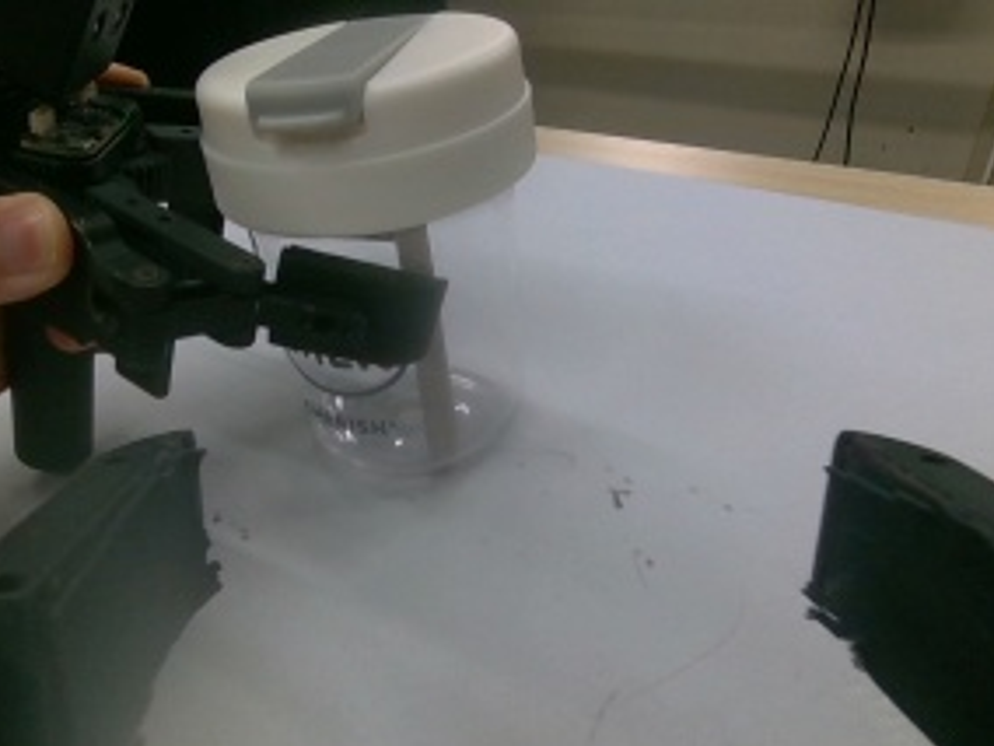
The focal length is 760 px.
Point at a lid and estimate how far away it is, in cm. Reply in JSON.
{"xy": [365, 113], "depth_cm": 15.5}
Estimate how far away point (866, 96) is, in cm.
125.6
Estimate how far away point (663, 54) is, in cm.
139.4
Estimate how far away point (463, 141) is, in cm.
16.3
